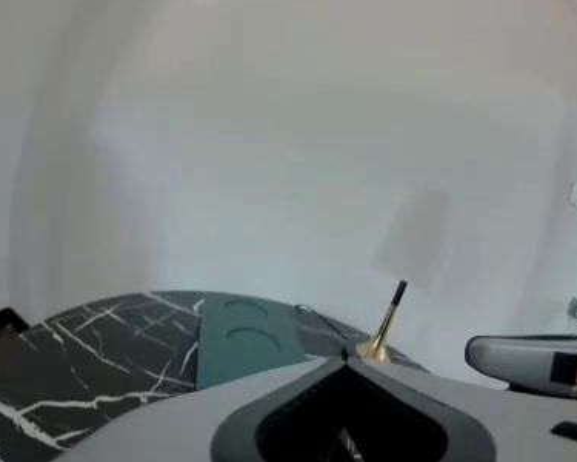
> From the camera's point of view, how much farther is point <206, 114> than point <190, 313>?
17.9 cm
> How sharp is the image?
The image is somewhat soft and blurry, with little fine detail.
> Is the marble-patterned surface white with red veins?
No, it's dark with white veins.
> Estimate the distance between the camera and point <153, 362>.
30.1 cm
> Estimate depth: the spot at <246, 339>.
32.7 cm
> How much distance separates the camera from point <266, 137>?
62.3 cm
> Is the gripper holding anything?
No, the gripper doesn't appear to be holding anything.
